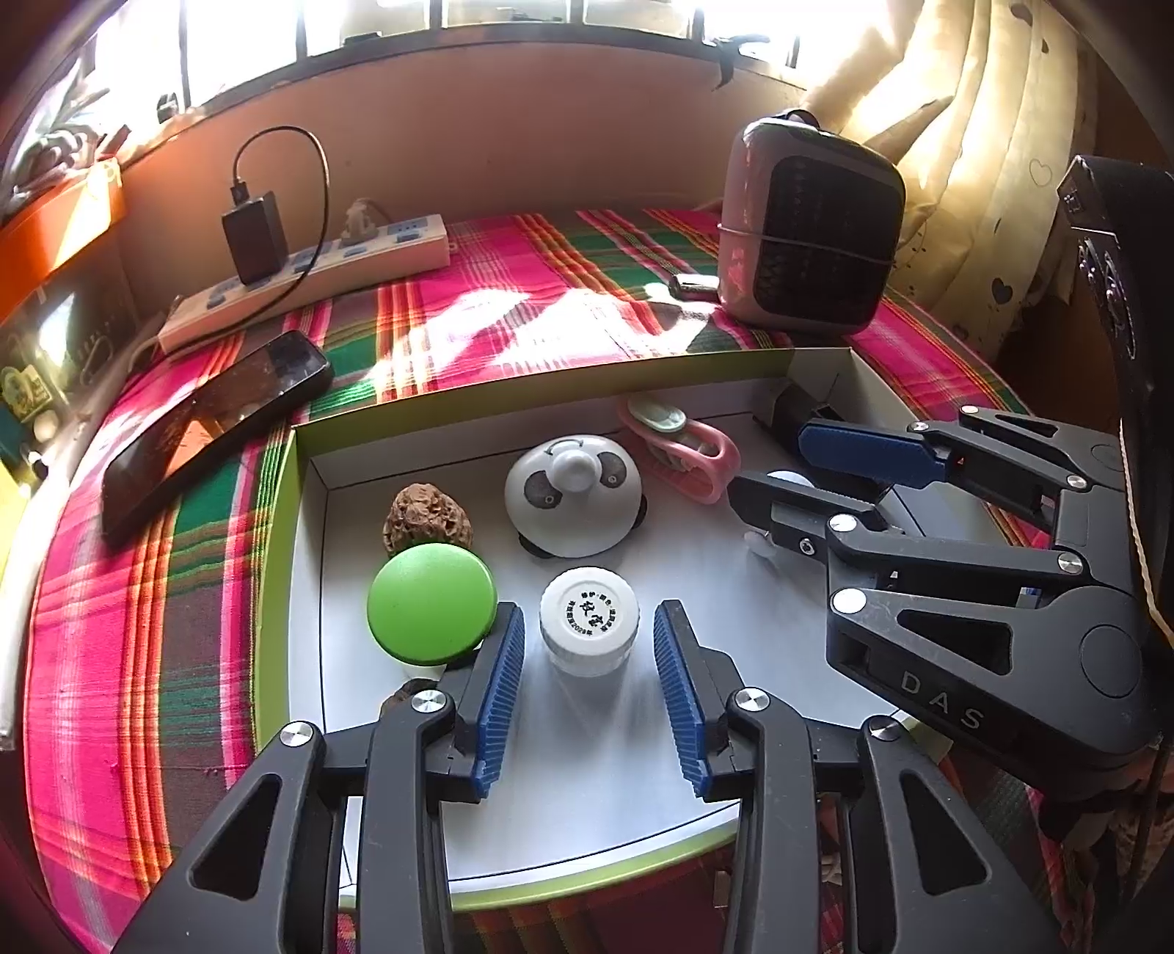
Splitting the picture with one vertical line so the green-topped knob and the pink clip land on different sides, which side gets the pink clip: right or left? right
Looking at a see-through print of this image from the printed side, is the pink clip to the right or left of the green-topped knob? right
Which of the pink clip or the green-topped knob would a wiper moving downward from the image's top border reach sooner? the pink clip
